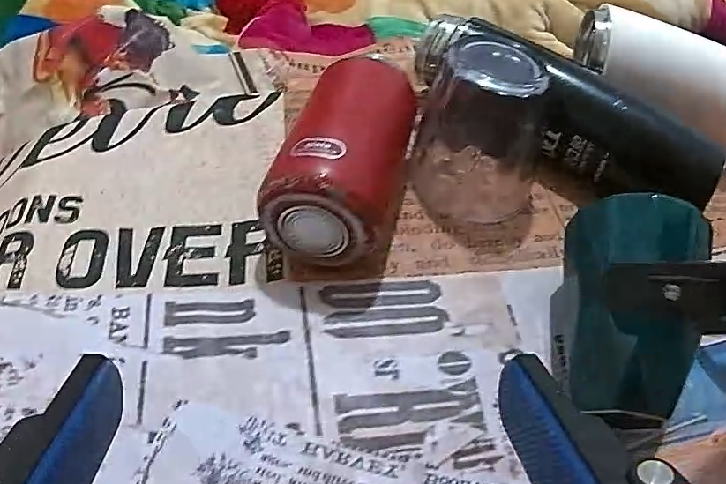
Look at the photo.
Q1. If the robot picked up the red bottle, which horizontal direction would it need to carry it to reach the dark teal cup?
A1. Right

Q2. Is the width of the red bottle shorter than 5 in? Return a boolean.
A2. True

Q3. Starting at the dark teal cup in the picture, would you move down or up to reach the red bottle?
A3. Up

